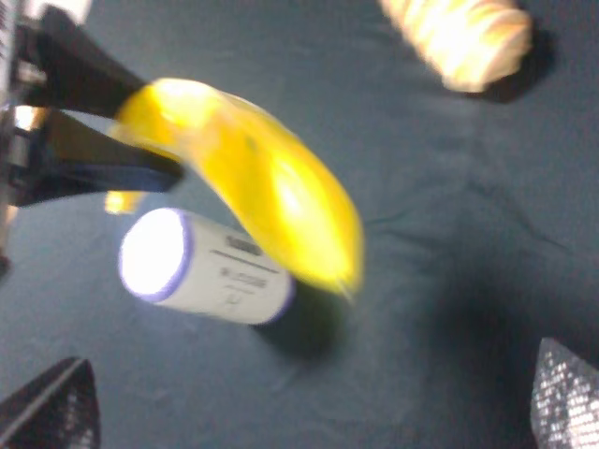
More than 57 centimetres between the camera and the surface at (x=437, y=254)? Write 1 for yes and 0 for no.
0
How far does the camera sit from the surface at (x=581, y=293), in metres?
about 0.33 metres
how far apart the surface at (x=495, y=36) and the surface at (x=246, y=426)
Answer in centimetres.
about 33 centimetres
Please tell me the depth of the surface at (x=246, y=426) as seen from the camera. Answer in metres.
about 0.43 metres
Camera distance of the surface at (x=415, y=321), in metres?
about 0.37 metres
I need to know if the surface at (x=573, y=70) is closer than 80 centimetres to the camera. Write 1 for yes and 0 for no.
1
